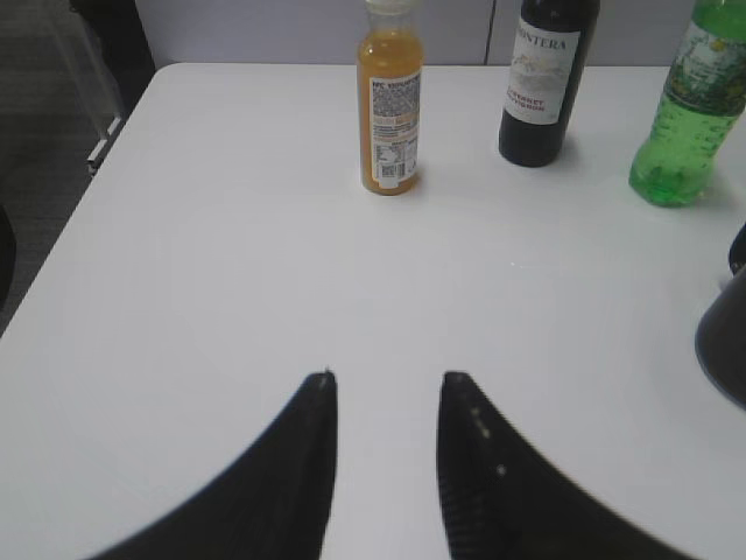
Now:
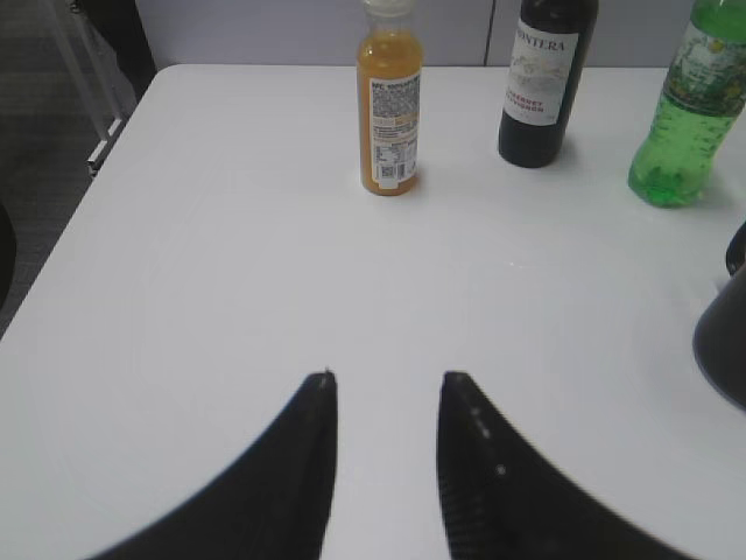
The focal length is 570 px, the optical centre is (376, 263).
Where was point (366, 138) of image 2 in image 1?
[366, 137]
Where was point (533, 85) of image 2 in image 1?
[534, 84]
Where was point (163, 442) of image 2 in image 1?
[163, 443]
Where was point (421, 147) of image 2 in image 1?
[421, 146]
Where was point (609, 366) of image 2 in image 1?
[610, 367]
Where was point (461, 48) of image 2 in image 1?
[461, 47]
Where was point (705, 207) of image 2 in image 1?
[707, 206]
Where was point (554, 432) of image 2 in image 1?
[555, 432]
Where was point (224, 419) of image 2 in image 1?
[224, 419]
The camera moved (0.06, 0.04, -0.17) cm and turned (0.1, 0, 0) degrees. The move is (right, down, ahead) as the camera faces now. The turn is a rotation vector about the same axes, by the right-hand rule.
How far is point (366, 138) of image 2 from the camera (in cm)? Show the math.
Match in image 1: (366, 137)
Lens distortion: small
Without the rotation = (366, 137) rotated by (-0.1, 0, 0) degrees = (366, 138)
Shift in x = 366 - 366 = 0 px, too small to triangulate
Depth by eye ≈ 47.6 cm
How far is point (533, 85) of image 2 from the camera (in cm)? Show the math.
Match in image 1: (534, 84)
Lens distortion: small
Without the rotation = (534, 84) rotated by (-0.1, 0, 0) degrees = (534, 85)
Shift in x = 534 - 533 = 1 px, too small to triangulate
Depth by eye ≈ 47.6 cm
